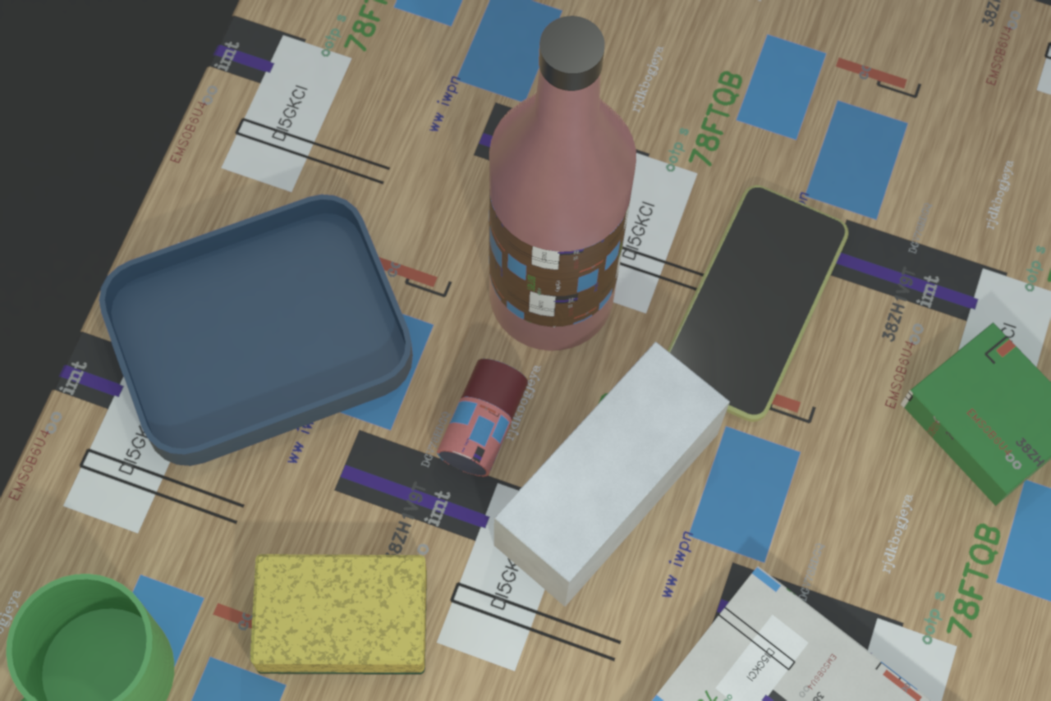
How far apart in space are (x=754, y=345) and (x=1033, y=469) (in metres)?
0.18

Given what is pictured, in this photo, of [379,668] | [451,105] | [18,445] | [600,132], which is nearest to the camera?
[600,132]

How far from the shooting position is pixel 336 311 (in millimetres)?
1133

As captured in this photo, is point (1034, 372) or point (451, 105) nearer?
point (1034, 372)

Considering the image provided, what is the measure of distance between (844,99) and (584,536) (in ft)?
1.16

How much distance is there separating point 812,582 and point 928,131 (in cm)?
30.4

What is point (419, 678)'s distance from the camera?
105.9cm

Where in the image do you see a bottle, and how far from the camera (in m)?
(559, 197), 0.943 m

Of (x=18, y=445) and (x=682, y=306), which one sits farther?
(x=18, y=445)

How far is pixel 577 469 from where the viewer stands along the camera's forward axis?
1.04 metres

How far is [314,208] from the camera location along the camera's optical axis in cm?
114.5

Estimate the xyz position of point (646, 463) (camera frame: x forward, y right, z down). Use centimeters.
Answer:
(104.2, 6.7, 6.3)

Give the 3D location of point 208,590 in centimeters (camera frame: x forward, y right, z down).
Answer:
(107.5, -18.1, 13.7)

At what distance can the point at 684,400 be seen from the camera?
105.5cm

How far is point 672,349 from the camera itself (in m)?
1.12

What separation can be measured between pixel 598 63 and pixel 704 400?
0.26 m

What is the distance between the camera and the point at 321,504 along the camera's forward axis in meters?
1.09

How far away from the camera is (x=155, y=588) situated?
3.526ft

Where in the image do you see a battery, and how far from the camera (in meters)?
[483,417], 1.080 meters
